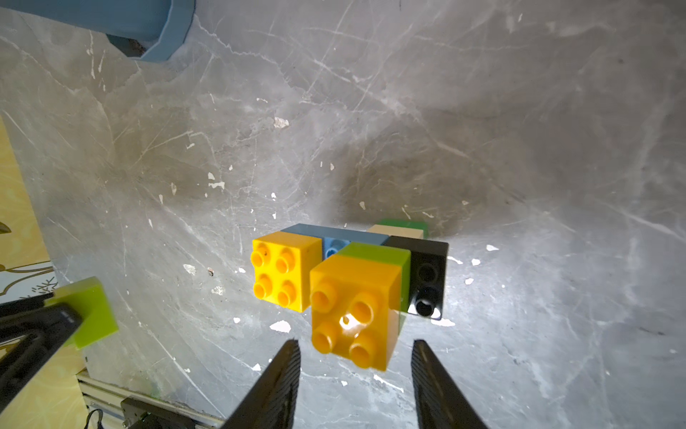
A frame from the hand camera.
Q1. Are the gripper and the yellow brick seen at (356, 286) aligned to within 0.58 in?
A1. no

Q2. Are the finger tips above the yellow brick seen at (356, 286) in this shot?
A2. no

